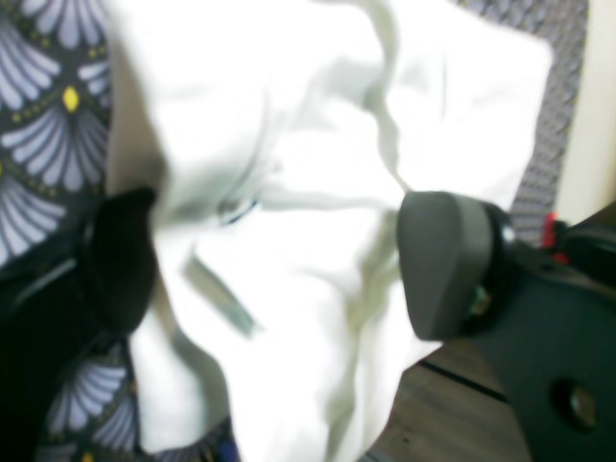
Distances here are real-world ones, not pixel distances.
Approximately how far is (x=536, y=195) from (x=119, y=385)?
17.64 inches

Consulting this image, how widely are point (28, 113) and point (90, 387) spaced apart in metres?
0.083

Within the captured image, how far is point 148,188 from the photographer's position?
8.8 centimetres

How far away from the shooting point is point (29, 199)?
87 mm

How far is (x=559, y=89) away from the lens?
0.410m

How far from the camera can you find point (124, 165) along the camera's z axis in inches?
3.42

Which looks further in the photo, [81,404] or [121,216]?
[81,404]

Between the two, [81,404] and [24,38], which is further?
[81,404]

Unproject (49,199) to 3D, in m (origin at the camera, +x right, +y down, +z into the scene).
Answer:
(-0.071, -0.009, 0.090)

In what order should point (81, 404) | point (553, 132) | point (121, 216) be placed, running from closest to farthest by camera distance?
point (121, 216) → point (81, 404) → point (553, 132)

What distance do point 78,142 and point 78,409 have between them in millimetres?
82

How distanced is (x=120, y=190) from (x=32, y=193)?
0.024 m

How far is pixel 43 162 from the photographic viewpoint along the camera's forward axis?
0.088 metres

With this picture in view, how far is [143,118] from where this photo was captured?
0.269 feet

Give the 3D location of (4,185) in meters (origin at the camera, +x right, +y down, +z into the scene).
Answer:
(-0.077, -0.012, 0.082)

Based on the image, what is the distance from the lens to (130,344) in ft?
0.315

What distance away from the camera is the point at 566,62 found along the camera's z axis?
0.415 meters

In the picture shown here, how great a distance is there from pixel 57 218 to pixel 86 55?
0.151 ft

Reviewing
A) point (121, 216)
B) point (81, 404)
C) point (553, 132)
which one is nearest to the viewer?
point (121, 216)

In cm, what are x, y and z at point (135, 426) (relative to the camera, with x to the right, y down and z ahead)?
(-5.9, 6.7, 11.4)

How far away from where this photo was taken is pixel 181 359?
0.336 feet

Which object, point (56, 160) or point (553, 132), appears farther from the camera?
point (553, 132)
